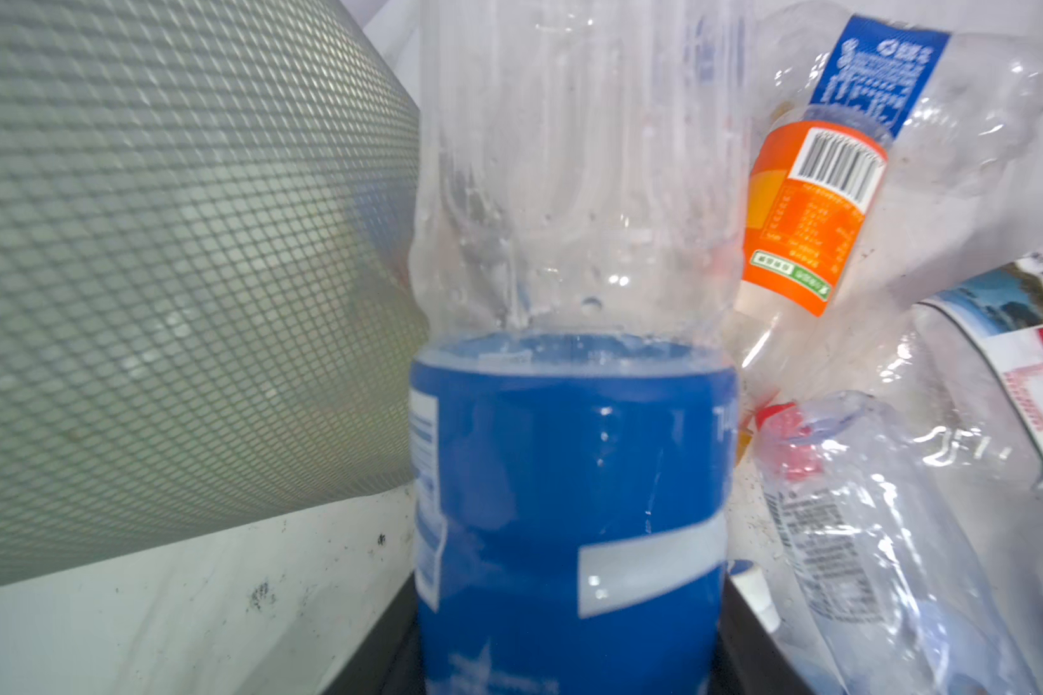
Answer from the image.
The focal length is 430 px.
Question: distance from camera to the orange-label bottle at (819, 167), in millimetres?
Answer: 188 mm.

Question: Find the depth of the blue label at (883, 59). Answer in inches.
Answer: 7.5 in.

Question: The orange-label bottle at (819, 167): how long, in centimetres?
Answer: 7.6 cm.

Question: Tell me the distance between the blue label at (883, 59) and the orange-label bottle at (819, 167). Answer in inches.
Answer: 2.2 in.

